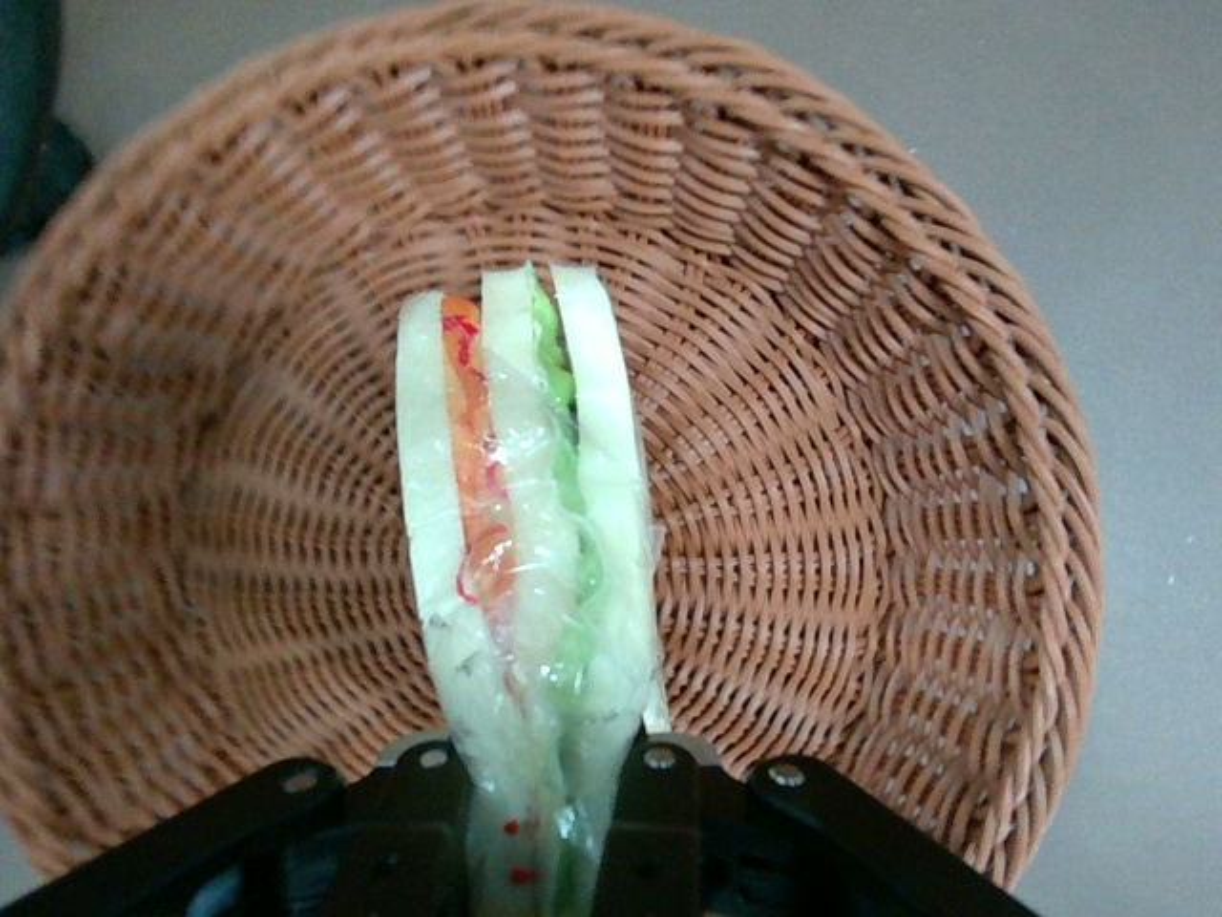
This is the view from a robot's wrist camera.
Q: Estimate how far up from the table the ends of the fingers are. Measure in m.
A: 0.079
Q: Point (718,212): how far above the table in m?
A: 0.030
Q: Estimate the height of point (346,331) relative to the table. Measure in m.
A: 0.016
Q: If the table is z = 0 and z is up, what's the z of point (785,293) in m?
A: 0.017
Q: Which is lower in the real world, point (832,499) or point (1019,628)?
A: point (832,499)
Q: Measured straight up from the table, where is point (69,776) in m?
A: 0.046
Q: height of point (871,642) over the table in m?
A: 0.015
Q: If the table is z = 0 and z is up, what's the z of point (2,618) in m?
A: 0.052
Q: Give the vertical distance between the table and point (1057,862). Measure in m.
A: 0.000
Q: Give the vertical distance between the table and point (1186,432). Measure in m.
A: 0.000
